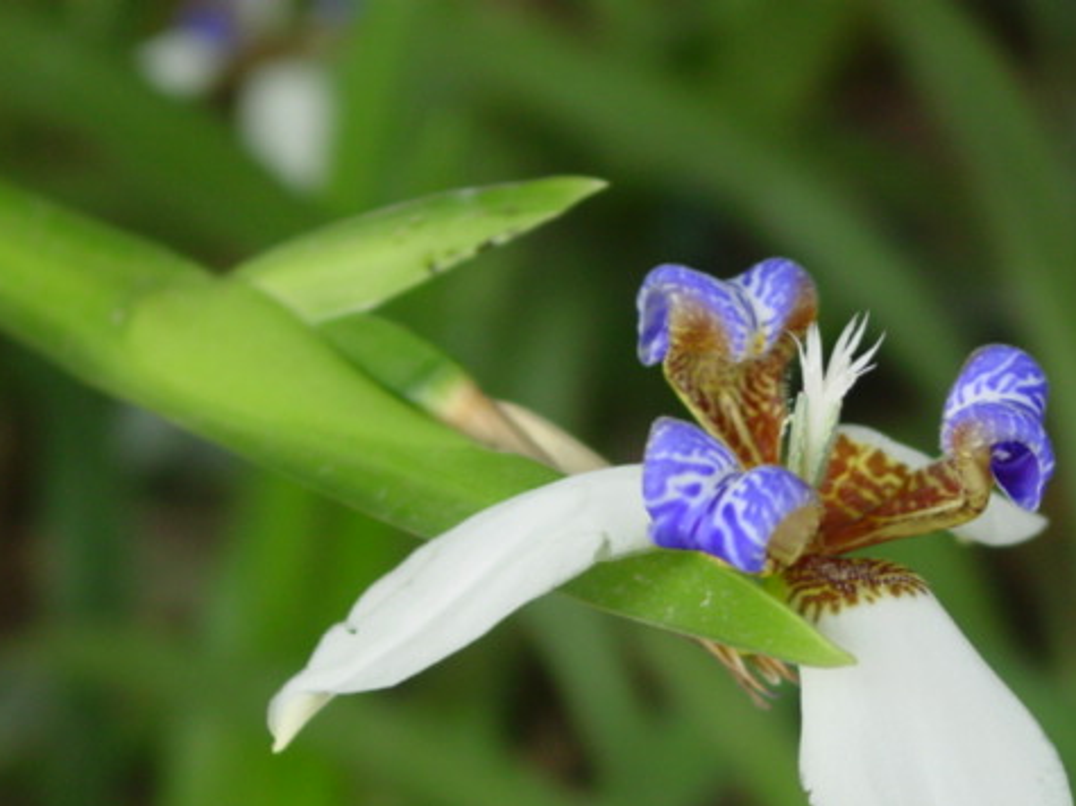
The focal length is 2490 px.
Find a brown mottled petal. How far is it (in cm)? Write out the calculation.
Pixel: (735, 381)
Opposite edges: (703, 306), (773, 462)
Apparent size = √((773 − 703)² + (462 − 306)²) = 171 px
Actual size ≈ 1.8 cm
Depth = focal length × actual size / apparent size = 2490 × 1.8 / 171 = 26.2 cm
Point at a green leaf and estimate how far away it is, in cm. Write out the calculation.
Pixel: (404, 245)
Opposite edges: (241, 277), (599, 182)
Apparent size = √((599 − 241)² + (277 − 182)²) = 370 px
Actual size ≈ 4.0 cm
Depth = focal length × actual size / apparent size = 2490 × 4.0 / 370 = 26.9 cm
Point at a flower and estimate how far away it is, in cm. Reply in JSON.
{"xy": [793, 524], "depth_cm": 23.8}
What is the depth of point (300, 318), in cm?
26.7
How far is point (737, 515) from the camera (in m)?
0.230
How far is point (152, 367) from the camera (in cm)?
26.5
